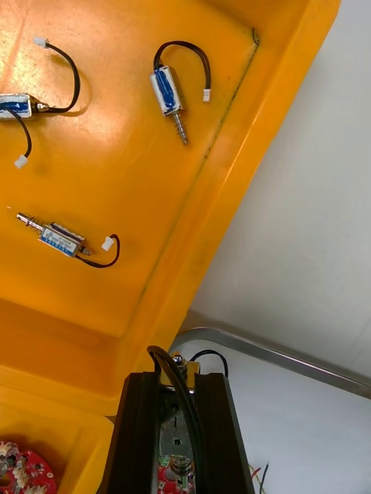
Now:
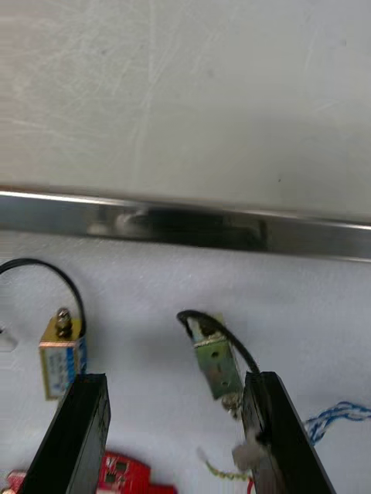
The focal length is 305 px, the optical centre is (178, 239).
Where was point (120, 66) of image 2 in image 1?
[273, 293]
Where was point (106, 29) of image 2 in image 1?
[274, 281]
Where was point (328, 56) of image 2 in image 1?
[340, 308]
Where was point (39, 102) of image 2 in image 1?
[241, 296]
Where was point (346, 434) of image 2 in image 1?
[302, 458]
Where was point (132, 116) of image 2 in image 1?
[270, 309]
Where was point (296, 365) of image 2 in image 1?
[292, 418]
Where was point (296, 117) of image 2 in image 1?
[323, 324]
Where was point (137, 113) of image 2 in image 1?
[272, 308]
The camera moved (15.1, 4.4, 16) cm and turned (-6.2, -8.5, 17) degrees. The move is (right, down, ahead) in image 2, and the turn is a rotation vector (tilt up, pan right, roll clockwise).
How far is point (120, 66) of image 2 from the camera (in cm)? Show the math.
Same point in image 1: (273, 293)
Lens distortion: small
Without the rotation = (273, 293) rotated by (6.2, 8.5, -17) degrees = (331, 224)
Parallax in x = 331 - 120 = 211 px
Pixels from centre = 331 - 178 = 153 px
Depth = (focal length * move right - pixels from centre * move ahead) / parallax = (305 * 15.1 - 153 * 16) / 211 = (4605.5 - 2448) / 211 = 2157.5 / 211 = 10.2 cm
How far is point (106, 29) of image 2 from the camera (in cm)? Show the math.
Same point in image 1: (274, 281)
Lens distortion: small
Without the rotation = (274, 281) rotated by (6.2, 8.5, -17) degrees = (329, 211)
Parallax in x = 329 - 106 = 223 px
Pixels from centre = 329 - 178 = 151 px
Depth = (focal length * move right - pixels from centre * move ahead) / parallax = (305 * 15.1 - 151 * 16) / 223 = (4605.5 - 2416) / 223 = 2189.5 / 223 = 9.8 cm
